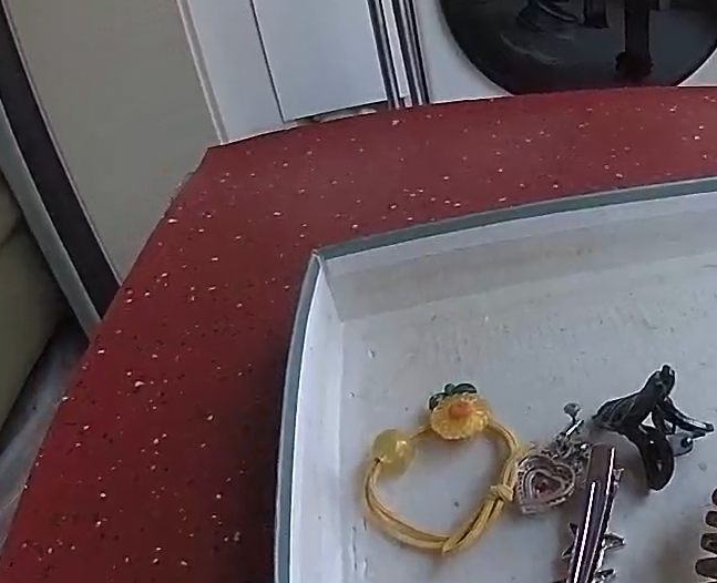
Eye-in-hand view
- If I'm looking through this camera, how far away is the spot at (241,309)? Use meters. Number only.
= 0.325
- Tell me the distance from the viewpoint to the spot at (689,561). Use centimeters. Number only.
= 15.8
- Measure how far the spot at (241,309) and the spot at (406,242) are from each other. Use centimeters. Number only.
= 9.9
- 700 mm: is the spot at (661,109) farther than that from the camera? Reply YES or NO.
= NO
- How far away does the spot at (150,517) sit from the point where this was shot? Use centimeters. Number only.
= 24.0
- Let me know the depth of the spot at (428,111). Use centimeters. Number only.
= 44.6
